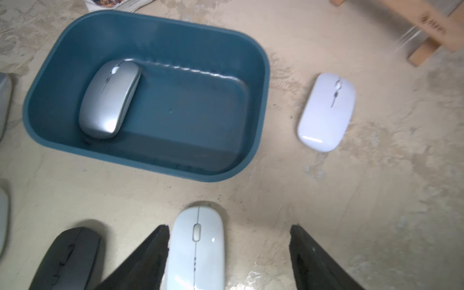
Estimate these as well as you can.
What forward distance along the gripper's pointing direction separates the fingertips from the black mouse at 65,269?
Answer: 3.1 cm
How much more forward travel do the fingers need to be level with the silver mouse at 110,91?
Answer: 15.7 cm
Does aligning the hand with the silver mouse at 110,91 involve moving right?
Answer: no
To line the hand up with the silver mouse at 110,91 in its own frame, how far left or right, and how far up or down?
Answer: left by 15.9 cm, up by 5.0 cm
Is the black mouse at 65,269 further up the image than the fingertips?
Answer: no
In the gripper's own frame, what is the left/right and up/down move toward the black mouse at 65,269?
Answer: left by 16.8 cm, down by 9.3 cm
